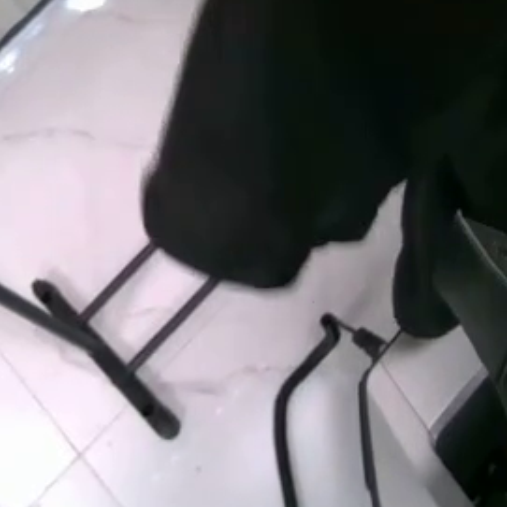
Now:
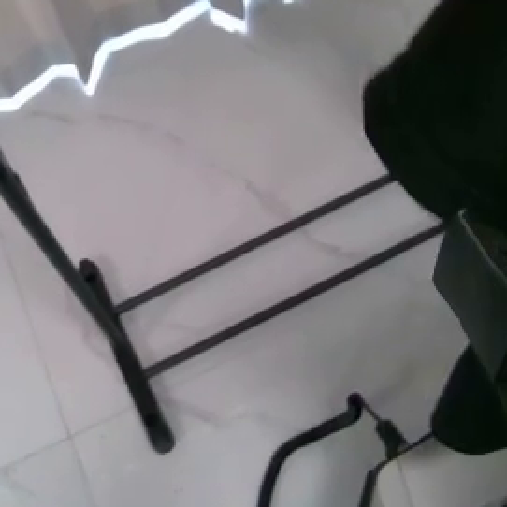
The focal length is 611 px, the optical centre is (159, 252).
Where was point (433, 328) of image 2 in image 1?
[384, 224]
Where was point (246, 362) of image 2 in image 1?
[220, 321]
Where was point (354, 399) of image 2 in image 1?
[327, 320]
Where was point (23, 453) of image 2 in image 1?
[41, 487]
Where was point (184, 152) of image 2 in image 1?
[96, 143]
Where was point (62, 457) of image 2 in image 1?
[79, 476]
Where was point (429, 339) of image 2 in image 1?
[384, 236]
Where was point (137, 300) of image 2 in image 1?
[99, 301]
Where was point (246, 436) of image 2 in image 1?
[244, 392]
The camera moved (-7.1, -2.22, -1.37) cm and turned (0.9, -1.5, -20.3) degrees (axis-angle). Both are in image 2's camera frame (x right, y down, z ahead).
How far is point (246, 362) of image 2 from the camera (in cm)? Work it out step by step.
Match in image 1: (220, 321)
Lens distortion: small
With the camera's turn undone = (220, 321) rotated by (-0.9, 1.5, 20.3) degrees = (206, 350)
Disparity in x = 206 − 246 = -40 px
Pixels from centre = 206 − 159 = 47 px
Depth = (focal length × move right − pixels from centre × move ahead) / disparity = (611 × (-7.1) − 47 × (-1.37)) / (-40) = (-4338.1 − (-64.39)) / (-40) = -4273.71 / (-40) = 106.8 cm
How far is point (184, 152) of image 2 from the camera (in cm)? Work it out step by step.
Match in image 1: (96, 143)
Lens distortion: small
With the camera's turn undone = (96, 143) rotated by (-0.9, 1.5, 20.3) degrees = (152, 141)
Disparity in x = 152 − 184 = -32 px
Pixels from centre = 152 − 159 = -7 px
Depth = (focal length × move right − pixels from centre × move ahead) / disparity = (611 × (-7.1) − (-7) × (-1.37)) / (-32) = (-4338.1 − 9.59) / (-32) = -4347.69 / (-32) = 135.9 cm
